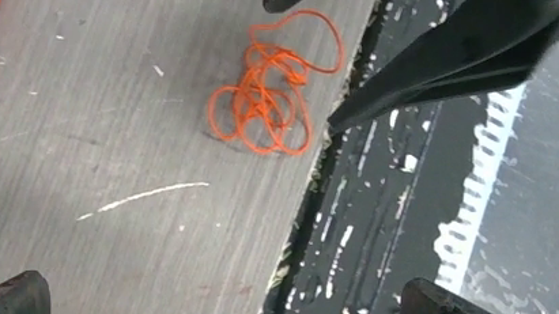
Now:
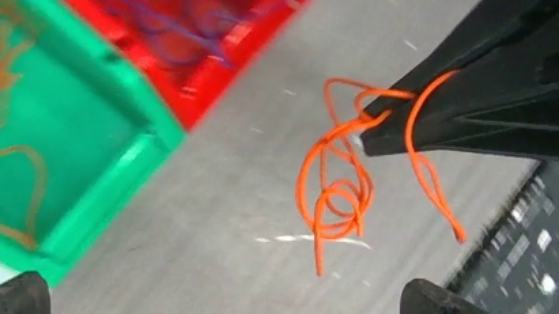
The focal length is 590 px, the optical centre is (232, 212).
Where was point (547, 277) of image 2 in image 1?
[408, 157]
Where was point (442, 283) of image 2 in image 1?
[301, 197]
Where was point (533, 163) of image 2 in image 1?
[361, 38]
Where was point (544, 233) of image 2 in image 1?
[392, 109]
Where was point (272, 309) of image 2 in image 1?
[122, 287]
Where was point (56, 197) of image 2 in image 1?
out of view
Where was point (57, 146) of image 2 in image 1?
out of view
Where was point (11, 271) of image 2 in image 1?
out of view
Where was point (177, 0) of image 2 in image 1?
out of view
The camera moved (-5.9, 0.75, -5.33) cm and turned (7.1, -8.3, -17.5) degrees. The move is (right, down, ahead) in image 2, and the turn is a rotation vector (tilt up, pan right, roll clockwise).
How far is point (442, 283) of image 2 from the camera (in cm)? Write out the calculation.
Same point in image 1: (301, 197)
Lens distortion: small
Corrected for the turn = (301, 197) rotated by (-7.1, 8.3, 17.5) degrees = (379, 305)
Disparity in x = 379 - 442 = -63 px
Pixels from centre = 379 - 232 = 147 px
Depth = (focal length × move right - pixels from centre × move ahead) / disparity = (590 × (-5.9) - 147 × (-5.33)) / (-63) = (-3481 - (-783.51)) / (-63) = -2697.49 / (-63) = 42.8 cm
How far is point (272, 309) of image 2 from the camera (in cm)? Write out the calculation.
Same point in image 1: (122, 287)
Lens distortion: small
Corrected for the turn = (122, 287) rotated by (-7.1, 8.3, 17.5) degrees = (178, 336)
Disparity in x = 178 - 272 = -94 px
Pixels from centre = 178 - 232 = -54 px
Depth = (focal length × move right - pixels from centre × move ahead) / disparity = (590 × (-5.9) - (-54) × (-5.33)) / (-94) = (-3481 - 287.82) / (-94) = -3768.82 / (-94) = 40.1 cm
